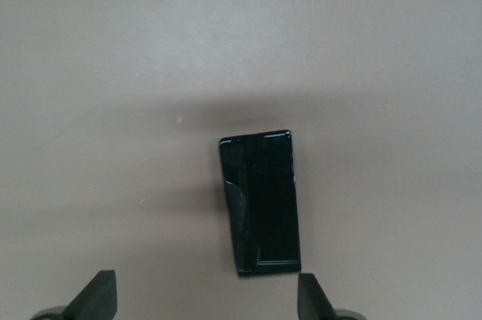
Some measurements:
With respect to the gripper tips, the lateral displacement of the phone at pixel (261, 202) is forty-four millimetres to the right.
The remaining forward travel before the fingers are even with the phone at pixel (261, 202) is one hundred fifty-one millimetres.
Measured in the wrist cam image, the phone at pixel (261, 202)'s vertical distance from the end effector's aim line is seven millimetres up.
